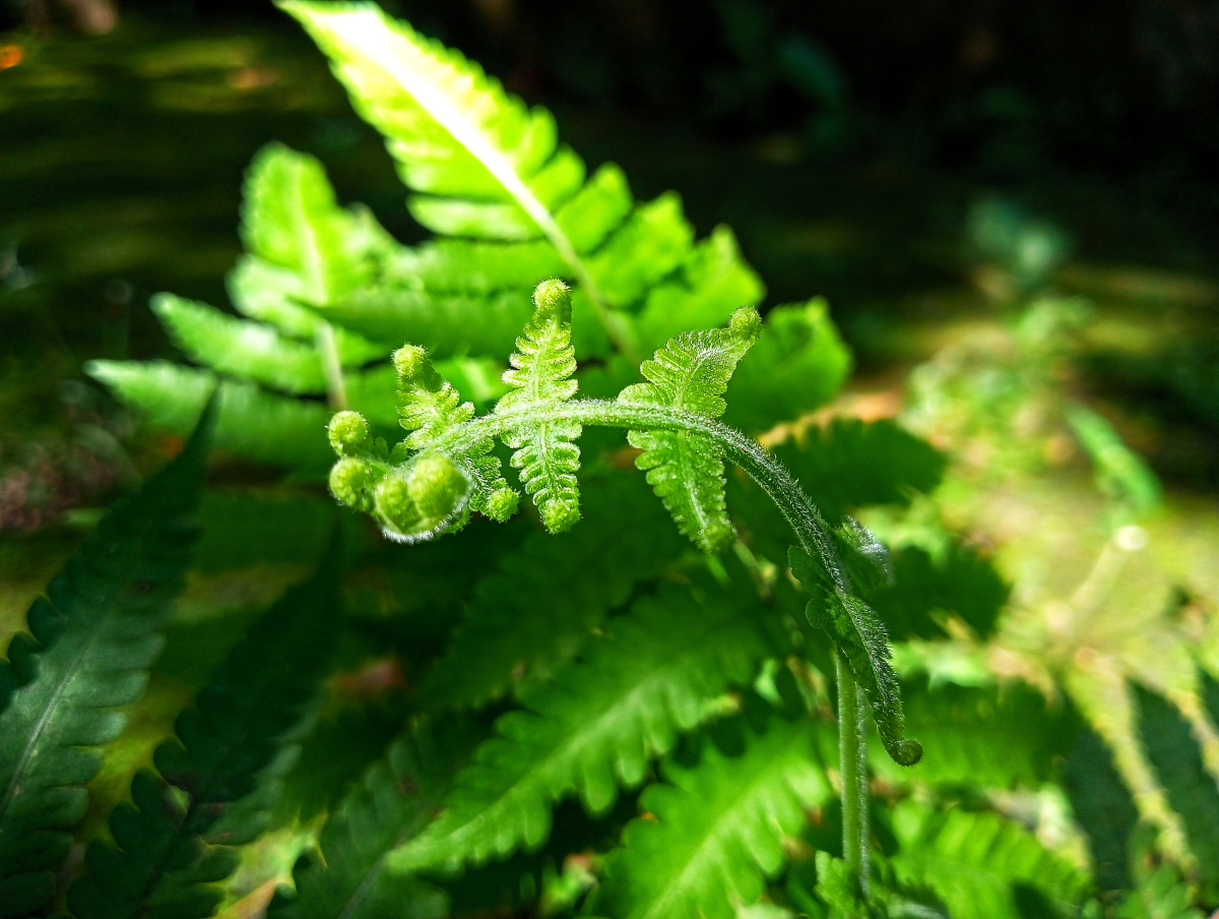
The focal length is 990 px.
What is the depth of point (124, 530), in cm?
14.2
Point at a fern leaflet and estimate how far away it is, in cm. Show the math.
Location: (592, 725)
Edges: (398, 868), (739, 608)
Span in the image = √((739 − 398)² + (868 − 608)²) = 429 px
Actual span ≈ 6.4 cm
Depth = focal length × actual span / span in the image = 990 × 6.4 / 429 = 14.8 cm
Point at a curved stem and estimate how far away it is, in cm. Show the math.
Location: (793, 516)
Edges: (603, 400), (867, 886)
Span in the image = √((867 − 603)² + (886 − 400)²) = 553 px
Actual span ≈ 6.3 cm
Depth = focal length × actual span / span in the image = 990 × 6.3 / 553 = 11.3 cm
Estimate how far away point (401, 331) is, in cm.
16.4
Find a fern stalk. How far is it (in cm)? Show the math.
Location: (853, 773)
Edges: (839, 651), (863, 897)
Span in the image = √((863 − 839)² + (897 − 651)²) = 247 px
Actual span ≈ 3.1 cm
Depth = focal length × actual span / span in the image = 990 × 3.1 / 247 = 12.4 cm
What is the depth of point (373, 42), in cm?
15.4
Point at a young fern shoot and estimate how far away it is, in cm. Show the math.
Location: (670, 467)
Edges: (397, 369), (885, 632)
Span in the image = √((885 − 397)² + (632 − 369)²) = 554 px
Actual span ≈ 6.4 cm
Depth = focal length × actual span / span in the image = 990 × 6.4 / 554 = 11.4 cm
